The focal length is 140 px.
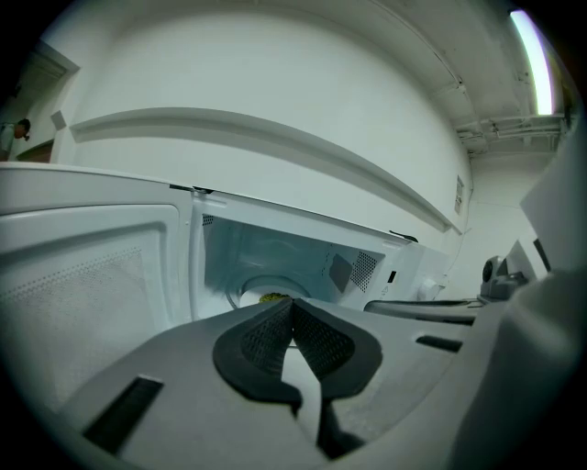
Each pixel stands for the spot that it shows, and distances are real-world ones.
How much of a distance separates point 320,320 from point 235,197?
0.159 metres

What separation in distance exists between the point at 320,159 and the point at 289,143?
9.76 inches

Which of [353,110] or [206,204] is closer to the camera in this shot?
[206,204]

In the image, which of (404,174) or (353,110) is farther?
(404,174)

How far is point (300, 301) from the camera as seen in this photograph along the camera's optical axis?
10.1 cm

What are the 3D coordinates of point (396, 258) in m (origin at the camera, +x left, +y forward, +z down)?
(-0.174, 0.200, 0.042)

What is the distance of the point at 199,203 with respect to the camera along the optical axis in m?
0.160

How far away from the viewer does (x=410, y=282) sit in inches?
7.17

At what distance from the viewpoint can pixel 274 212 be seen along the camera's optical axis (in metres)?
0.171

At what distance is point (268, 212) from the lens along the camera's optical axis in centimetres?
17.0

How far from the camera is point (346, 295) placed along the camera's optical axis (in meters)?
0.280

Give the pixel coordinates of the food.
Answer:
(270, 297)

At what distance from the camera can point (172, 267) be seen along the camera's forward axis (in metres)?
0.133

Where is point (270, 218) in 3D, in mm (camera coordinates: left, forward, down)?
(29, 172, -19)

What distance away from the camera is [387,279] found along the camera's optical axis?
206 millimetres

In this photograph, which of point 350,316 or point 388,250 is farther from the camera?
point 388,250

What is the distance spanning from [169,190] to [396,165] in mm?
1370

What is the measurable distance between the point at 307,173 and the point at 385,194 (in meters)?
0.759
